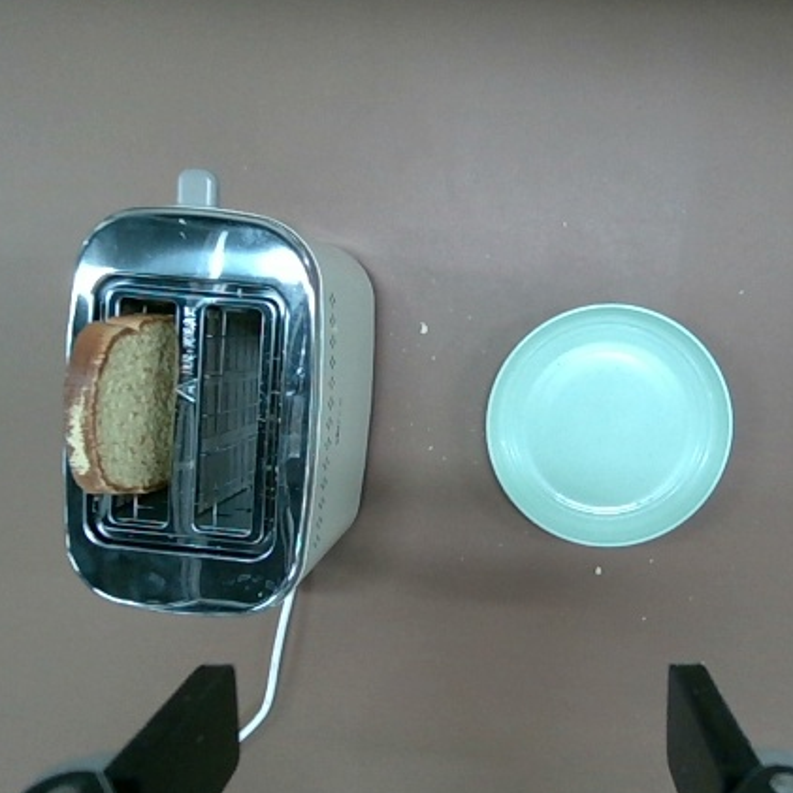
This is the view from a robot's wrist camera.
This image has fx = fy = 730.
The toaster at (213, 415) is located thirty-four centimetres from the end effector's fingertips.
